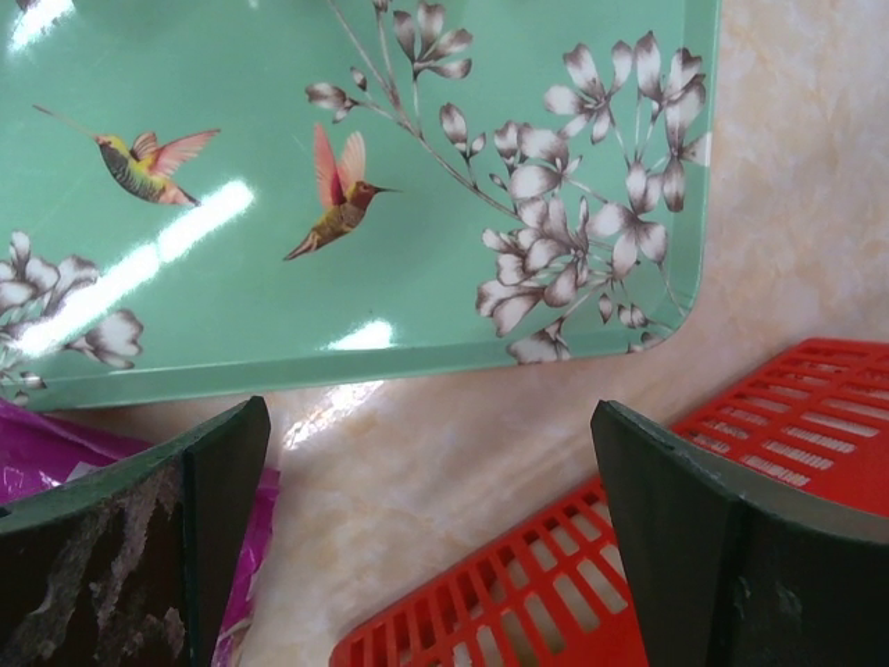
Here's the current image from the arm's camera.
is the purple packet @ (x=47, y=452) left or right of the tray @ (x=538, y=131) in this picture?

Left

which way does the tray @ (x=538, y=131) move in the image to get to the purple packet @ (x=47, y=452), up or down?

Down

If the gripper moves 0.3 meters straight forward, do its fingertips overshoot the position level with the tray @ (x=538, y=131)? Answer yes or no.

Yes

